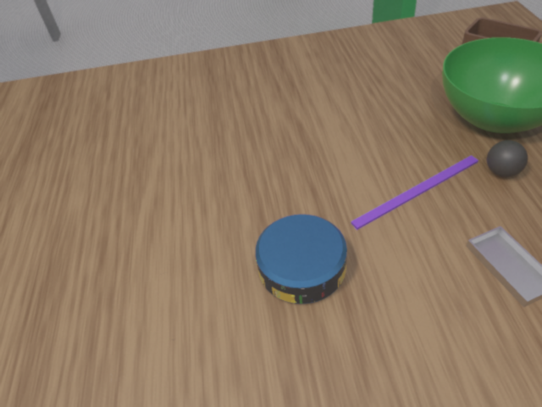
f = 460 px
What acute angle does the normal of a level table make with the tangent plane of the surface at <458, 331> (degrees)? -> 90
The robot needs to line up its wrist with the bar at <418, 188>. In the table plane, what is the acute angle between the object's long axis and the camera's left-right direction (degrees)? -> 31
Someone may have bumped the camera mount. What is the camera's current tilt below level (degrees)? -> 47
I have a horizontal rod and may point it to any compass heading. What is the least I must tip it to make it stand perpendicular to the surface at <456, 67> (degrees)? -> 22
